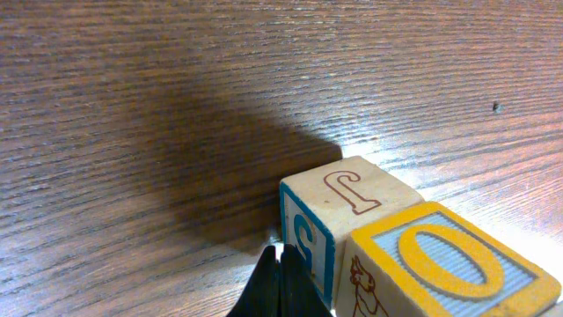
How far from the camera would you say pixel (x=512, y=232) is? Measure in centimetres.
The depth is 18.9 centimetres.

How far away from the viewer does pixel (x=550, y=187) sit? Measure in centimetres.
The depth is 19.3 centimetres.

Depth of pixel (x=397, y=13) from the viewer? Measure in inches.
3.8 inches from the camera.

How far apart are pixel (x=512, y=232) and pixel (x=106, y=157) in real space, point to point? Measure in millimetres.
They're about 235 millimetres apart.

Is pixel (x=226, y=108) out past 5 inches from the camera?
No.

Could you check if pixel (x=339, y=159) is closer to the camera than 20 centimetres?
Yes.

